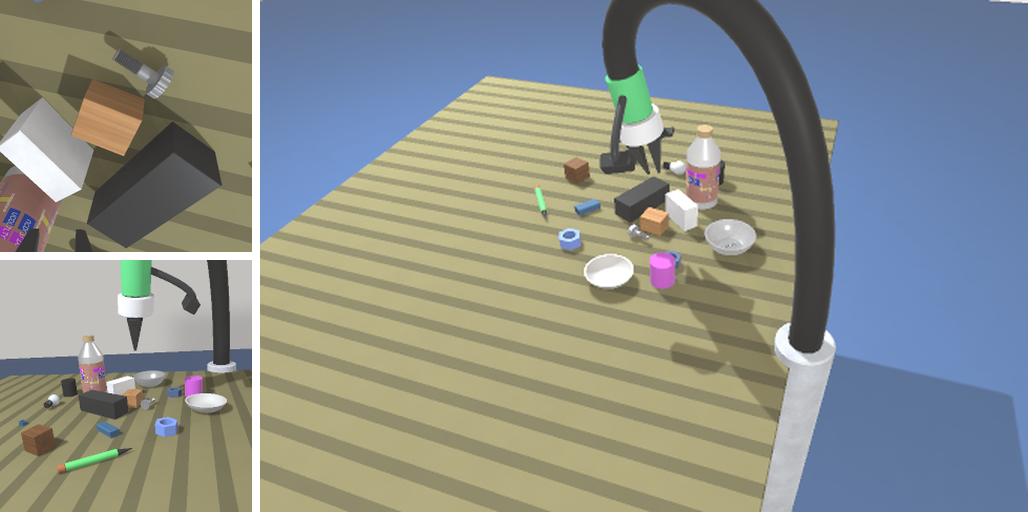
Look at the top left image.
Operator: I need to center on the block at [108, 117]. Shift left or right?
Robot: Easy: right.
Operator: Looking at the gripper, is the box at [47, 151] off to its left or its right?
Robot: Left, that's it.
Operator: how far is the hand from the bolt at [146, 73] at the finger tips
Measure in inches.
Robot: 4.9 inches in a straight line.
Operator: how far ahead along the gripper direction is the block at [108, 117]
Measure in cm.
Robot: 9.9 centimeters or so.
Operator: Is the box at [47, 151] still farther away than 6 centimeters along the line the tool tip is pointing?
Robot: yes
